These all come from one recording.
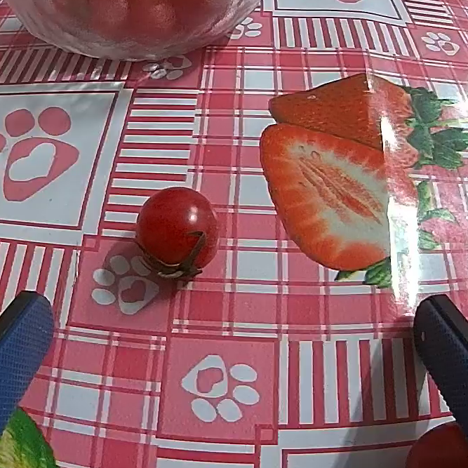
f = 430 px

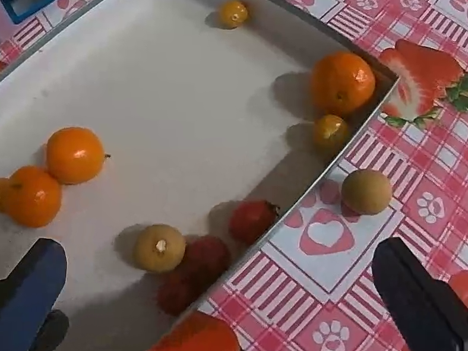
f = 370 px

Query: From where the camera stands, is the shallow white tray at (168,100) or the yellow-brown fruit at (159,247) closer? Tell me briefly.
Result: The nearer one is the yellow-brown fruit.
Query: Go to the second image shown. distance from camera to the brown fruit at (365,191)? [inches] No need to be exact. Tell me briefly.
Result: 7 inches.
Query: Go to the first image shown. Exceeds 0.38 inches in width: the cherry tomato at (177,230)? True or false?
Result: true
